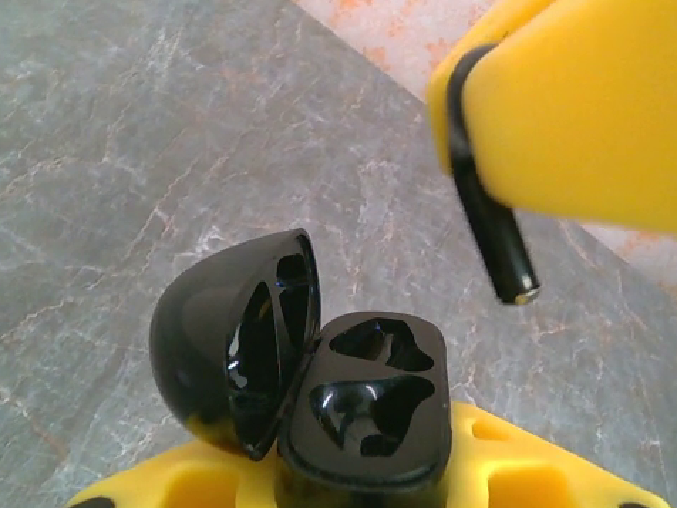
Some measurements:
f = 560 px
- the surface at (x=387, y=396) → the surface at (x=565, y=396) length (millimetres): 334
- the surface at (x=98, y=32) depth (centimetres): 39.5
